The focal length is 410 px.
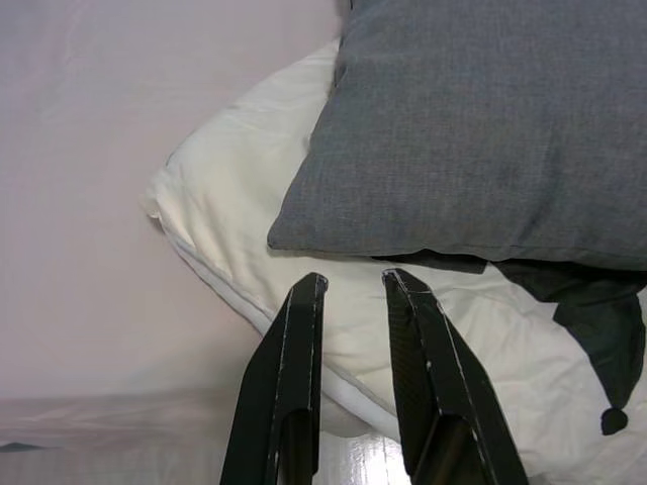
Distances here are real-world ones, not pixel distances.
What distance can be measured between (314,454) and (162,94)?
47.8 cm

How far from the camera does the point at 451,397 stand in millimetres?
69

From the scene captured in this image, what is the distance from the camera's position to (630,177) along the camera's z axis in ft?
0.71

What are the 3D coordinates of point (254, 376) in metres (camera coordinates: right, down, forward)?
(-0.013, 0.024, 0.074)

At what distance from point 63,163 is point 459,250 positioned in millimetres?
399

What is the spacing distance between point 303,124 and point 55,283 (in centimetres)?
25.3

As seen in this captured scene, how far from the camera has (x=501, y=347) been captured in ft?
0.88

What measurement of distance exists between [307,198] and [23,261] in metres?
0.29

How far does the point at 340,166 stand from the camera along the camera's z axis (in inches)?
9.56

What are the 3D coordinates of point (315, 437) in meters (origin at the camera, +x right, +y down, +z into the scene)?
(-0.002, 0.035, 0.074)

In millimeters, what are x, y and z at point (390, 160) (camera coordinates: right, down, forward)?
(35, -46, 235)

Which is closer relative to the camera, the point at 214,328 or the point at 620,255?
the point at 620,255

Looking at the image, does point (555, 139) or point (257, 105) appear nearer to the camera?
point (555, 139)

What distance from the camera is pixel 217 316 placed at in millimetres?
330

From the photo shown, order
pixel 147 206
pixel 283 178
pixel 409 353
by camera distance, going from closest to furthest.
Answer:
pixel 409 353
pixel 283 178
pixel 147 206

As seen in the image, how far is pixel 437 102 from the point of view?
0.24 meters

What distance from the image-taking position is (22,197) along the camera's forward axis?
40.6 cm

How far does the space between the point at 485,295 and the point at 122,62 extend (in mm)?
492

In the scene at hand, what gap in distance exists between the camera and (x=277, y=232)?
9.81 inches

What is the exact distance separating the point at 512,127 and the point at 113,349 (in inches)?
12.67

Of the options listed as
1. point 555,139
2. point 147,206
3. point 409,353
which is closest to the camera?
point 409,353

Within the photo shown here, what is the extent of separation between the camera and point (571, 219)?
0.759 ft

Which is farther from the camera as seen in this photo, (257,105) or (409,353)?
(257,105)
